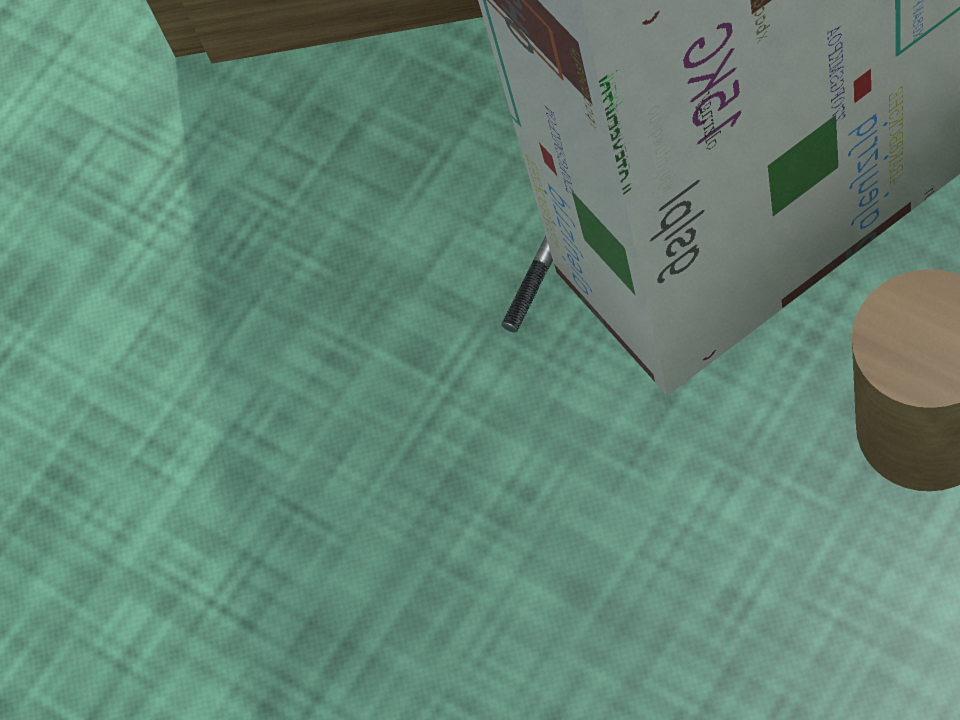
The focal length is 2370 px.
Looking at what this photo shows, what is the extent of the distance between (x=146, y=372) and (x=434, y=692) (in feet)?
0.328

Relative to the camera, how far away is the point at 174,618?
0.494 meters

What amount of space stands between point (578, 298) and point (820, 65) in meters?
0.099

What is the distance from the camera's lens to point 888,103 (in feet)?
1.509

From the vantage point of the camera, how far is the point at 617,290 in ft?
1.551

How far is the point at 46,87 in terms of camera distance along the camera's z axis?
0.557m

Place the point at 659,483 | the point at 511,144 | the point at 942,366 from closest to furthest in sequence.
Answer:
the point at 942,366
the point at 659,483
the point at 511,144

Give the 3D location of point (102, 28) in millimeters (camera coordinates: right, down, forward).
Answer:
(-89, -78, 561)

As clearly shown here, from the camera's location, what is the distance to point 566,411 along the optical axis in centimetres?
50.0

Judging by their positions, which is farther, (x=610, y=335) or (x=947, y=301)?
(x=610, y=335)

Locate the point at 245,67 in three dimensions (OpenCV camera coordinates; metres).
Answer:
(-0.054, -0.068, 0.550)

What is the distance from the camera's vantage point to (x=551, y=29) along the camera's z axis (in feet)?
1.279

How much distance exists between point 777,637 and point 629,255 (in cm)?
8.5

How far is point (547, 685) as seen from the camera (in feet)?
1.558

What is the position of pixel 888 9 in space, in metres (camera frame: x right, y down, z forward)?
(0.074, -0.064, 0.431)

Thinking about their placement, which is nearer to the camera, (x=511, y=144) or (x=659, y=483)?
(x=659, y=483)

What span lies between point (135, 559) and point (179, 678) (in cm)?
2.9

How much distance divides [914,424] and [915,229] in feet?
0.224

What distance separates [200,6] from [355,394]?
0.096 metres

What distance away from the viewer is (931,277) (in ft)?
1.487

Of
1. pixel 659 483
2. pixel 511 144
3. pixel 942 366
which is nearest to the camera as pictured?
pixel 942 366

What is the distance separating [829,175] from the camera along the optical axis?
0.467m
